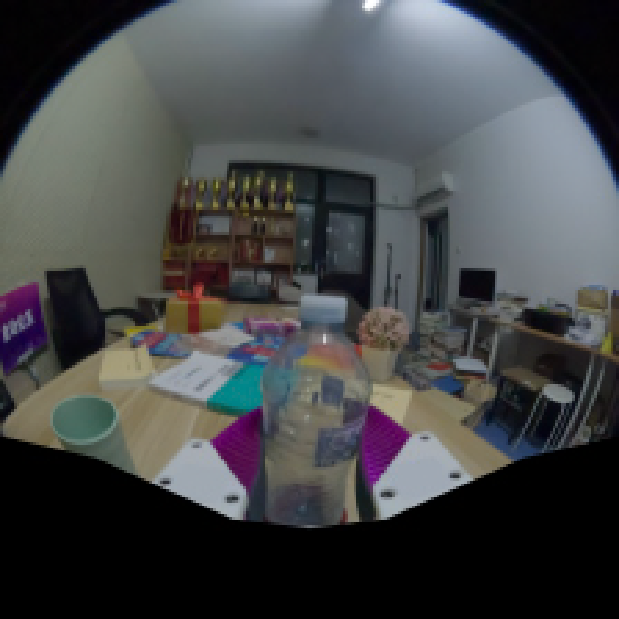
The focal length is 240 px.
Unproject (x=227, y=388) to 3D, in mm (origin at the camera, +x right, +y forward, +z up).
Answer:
(-150, 403, -145)

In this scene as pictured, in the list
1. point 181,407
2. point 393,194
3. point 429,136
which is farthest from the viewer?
point 393,194

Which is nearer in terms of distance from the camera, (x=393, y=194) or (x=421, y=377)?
(x=421, y=377)

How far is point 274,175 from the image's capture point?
10.972 ft

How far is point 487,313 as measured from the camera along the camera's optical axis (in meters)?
1.871

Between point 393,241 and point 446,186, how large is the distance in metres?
1.395

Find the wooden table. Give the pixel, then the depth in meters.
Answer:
[139, 415], 0.276 meters

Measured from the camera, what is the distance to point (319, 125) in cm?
265.8

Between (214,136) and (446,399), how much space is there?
4.156m

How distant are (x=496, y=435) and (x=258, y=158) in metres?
4.468

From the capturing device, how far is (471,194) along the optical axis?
2308 mm

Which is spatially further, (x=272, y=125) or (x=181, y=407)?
(x=272, y=125)

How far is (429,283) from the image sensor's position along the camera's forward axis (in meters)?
3.902

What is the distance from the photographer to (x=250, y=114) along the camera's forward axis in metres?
2.297

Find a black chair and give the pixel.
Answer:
[75,310]

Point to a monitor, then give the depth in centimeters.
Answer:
(479, 286), 225.8 centimeters

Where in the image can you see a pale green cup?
[87, 424]

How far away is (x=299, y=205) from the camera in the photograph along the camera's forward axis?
11.487 ft

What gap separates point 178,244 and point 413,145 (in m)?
3.816

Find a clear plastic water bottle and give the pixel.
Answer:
(313, 415)

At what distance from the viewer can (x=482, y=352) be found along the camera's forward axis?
2087 millimetres

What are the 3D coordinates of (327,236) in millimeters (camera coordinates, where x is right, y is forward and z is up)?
(256, 3650, 1121)
